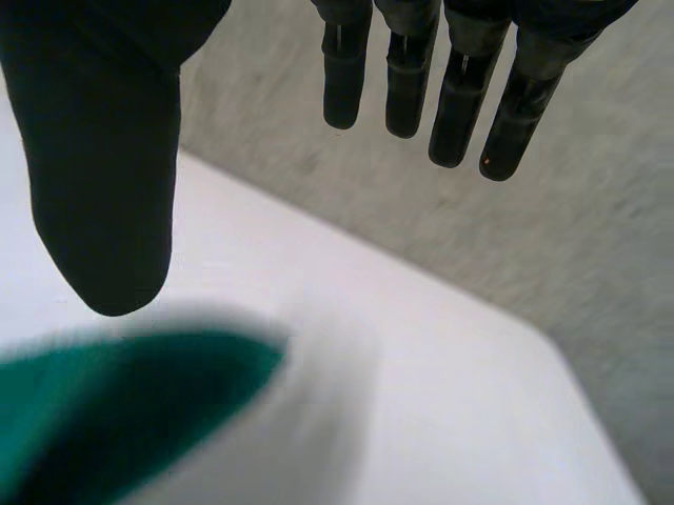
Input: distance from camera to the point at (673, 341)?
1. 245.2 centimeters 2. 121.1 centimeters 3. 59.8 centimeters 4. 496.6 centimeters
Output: 3
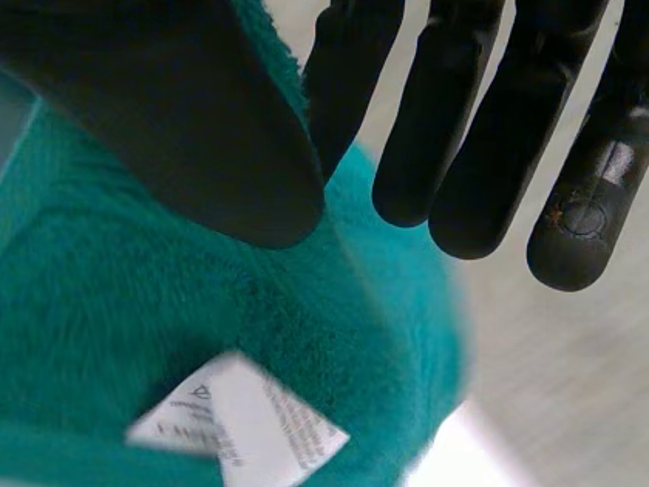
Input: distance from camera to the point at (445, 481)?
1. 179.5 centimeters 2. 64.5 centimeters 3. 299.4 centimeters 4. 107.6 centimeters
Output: 2
